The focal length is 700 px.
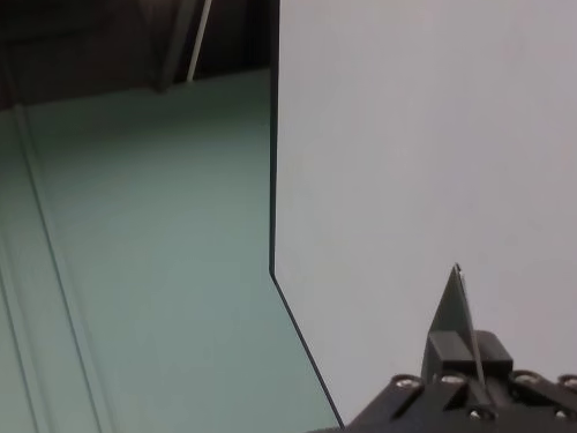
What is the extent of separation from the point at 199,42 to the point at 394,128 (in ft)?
5.603

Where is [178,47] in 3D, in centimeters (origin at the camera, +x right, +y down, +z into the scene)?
(-31.0, -47.3, 198.7)

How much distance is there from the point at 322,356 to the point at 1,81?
1505mm

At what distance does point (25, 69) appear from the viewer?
1.943m

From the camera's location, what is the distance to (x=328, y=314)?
2.289 feet

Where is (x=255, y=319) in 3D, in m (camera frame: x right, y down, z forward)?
(-0.069, 0.215, 1.455)

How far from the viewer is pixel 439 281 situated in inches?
17.04

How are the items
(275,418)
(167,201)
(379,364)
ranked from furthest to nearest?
(167,201)
(275,418)
(379,364)

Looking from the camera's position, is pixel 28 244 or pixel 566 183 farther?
pixel 28 244

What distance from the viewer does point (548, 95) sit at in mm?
292

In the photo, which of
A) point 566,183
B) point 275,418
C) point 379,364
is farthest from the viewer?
point 275,418

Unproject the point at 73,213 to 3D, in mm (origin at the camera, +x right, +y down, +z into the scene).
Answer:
(-495, -8, 1613)

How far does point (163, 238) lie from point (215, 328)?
0.271 meters

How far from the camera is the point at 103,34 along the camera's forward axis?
203.4cm

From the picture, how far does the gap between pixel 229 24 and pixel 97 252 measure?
0.937 m

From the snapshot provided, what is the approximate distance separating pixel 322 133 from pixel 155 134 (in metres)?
1.307

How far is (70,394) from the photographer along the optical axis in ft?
4.282

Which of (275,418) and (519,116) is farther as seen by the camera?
(275,418)

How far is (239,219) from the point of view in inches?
64.68

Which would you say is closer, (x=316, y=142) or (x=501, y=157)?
(x=501, y=157)

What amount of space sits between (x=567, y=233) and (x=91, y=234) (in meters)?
1.391

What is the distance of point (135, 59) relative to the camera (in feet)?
6.778

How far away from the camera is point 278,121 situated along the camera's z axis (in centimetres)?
70.0
